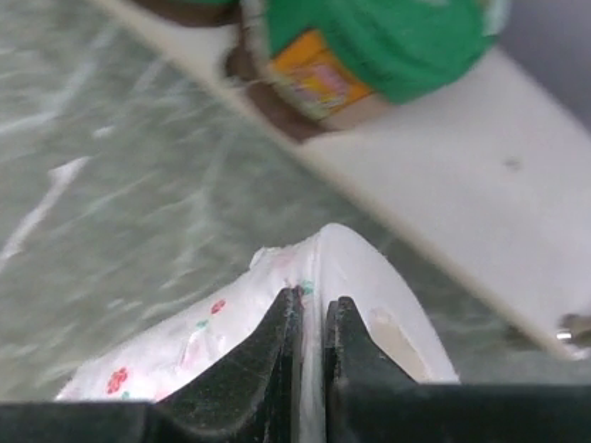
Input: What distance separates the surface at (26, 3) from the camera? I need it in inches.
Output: 15.6 inches.
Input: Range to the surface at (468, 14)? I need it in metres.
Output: 0.282 metres.
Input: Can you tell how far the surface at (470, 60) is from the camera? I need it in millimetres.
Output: 288 millimetres.
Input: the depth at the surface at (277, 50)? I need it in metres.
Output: 0.334 metres.
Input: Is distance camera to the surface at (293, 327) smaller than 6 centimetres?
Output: Nope.
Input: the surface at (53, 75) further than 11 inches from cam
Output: Yep.
